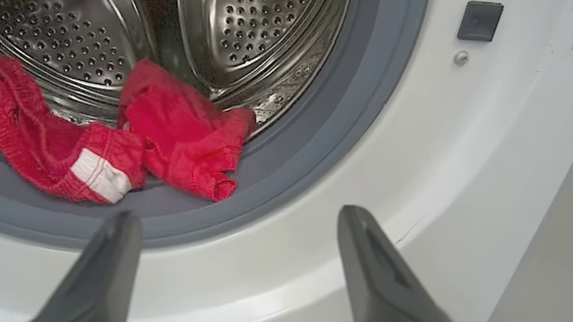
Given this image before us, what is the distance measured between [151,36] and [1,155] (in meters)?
0.313

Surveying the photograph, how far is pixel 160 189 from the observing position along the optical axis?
14.05 inches

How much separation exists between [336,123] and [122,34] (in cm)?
39.6

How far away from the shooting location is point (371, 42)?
285mm

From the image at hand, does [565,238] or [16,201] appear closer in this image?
[16,201]

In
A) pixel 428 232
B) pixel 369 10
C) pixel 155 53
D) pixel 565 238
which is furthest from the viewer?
pixel 565 238

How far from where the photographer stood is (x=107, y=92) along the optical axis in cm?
63.5

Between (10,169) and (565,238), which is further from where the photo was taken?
(565,238)

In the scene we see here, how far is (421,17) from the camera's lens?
281 mm

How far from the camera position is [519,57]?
0.300 meters

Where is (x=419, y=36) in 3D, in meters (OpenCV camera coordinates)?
(0.077, -0.072, 0.292)

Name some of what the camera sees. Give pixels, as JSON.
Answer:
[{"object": "clothes", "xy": [92, 137]}]

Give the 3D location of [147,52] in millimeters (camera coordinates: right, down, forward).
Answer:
(-173, -135, 614)

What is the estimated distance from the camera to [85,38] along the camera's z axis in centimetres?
60.7

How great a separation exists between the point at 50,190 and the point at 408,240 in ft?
0.813

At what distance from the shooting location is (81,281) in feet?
0.269

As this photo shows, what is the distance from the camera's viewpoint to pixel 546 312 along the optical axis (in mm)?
767

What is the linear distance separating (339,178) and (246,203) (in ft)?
0.213
